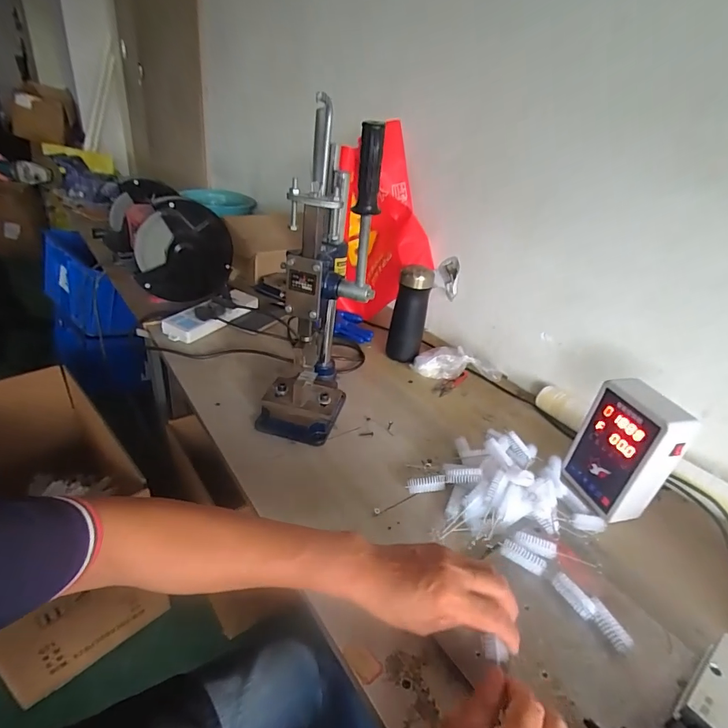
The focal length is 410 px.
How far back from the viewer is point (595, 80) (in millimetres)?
545

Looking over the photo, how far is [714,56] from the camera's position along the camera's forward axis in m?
0.509

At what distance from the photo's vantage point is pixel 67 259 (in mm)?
1480

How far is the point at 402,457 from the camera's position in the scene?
0.654 metres

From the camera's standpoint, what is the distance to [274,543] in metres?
0.384

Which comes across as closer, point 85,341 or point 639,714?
point 639,714

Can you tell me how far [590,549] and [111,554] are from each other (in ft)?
1.839

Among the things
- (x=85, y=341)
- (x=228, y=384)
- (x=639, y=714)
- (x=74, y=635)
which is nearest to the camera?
(x=639, y=714)

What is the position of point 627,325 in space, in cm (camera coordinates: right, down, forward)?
(46.1, -6.8, 72.5)

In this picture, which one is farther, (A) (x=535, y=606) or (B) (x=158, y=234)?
(B) (x=158, y=234)

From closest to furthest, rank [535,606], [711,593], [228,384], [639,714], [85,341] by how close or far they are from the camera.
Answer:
1. [639,714]
2. [535,606]
3. [711,593]
4. [228,384]
5. [85,341]

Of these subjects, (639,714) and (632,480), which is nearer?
(639,714)

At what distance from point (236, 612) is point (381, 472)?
692 millimetres

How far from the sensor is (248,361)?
2.745ft

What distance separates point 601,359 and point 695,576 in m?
0.369

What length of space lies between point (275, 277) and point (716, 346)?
0.991 metres

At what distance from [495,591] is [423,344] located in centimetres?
70.1

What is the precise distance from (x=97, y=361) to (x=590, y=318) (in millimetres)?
1647

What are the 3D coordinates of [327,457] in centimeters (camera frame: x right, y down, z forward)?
(-5.5, 14.3, 63.2)

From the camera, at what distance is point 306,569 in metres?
0.378

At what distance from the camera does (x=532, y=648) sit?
418 mm

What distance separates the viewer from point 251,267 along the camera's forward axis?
112.2 centimetres

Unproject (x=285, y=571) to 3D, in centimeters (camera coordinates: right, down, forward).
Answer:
(-7.2, 19.1, 38.0)
